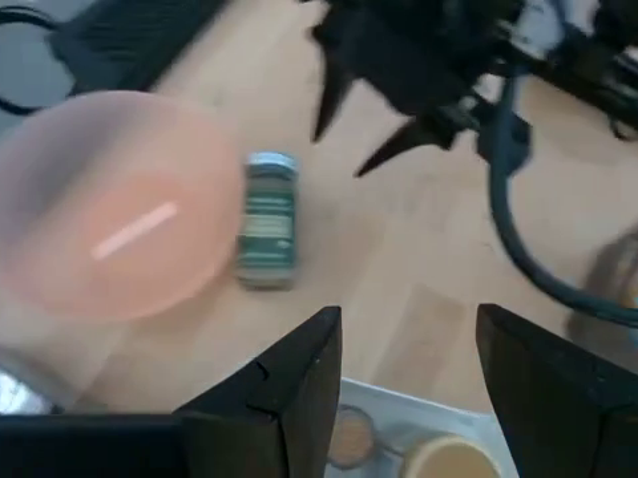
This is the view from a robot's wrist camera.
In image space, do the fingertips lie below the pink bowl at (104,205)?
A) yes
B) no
A

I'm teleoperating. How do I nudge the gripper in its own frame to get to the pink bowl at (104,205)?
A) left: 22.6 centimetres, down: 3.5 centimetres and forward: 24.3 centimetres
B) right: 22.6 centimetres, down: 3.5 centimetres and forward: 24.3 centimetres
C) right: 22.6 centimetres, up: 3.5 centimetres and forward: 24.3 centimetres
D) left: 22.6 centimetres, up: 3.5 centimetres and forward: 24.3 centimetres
A

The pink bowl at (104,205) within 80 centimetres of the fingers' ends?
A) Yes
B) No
A

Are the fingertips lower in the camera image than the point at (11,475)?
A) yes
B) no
B

